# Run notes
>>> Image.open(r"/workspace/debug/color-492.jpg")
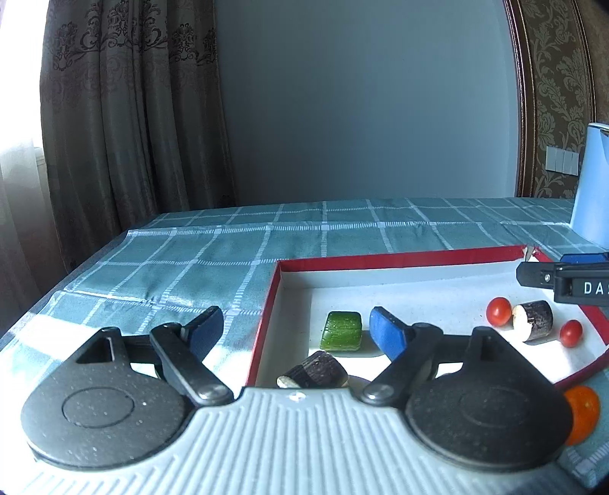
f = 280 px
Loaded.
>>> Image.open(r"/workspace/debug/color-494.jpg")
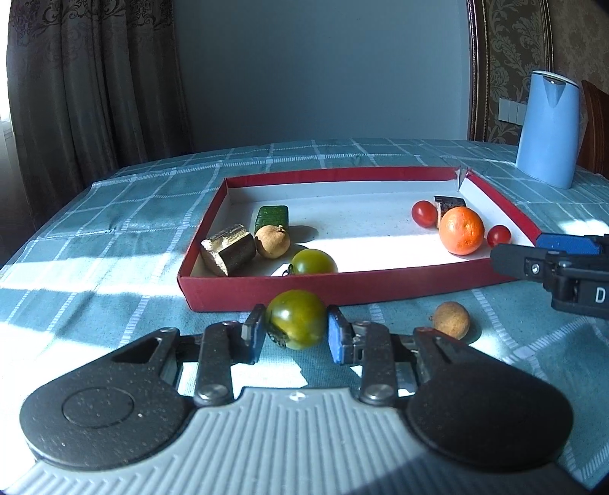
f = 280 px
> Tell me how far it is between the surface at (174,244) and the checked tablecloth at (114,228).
12.2 cm
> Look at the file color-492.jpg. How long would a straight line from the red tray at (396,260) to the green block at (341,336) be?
12.4 cm
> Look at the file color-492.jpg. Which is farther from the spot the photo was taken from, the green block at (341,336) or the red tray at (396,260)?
The red tray
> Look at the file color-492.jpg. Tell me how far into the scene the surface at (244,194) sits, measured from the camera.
132.5 cm
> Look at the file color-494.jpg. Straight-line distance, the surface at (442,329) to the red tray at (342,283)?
7.2 cm
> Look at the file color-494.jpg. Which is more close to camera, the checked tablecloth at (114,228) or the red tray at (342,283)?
The red tray
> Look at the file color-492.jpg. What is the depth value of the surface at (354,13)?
83.7 cm
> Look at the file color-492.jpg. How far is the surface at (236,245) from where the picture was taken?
42.8 cm
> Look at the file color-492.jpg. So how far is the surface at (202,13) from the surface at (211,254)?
122.9 cm
